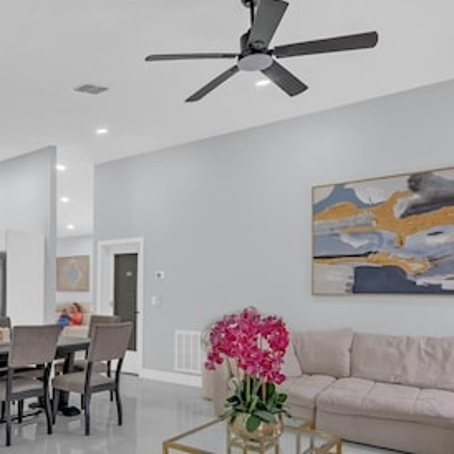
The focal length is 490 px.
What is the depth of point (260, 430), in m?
2.574
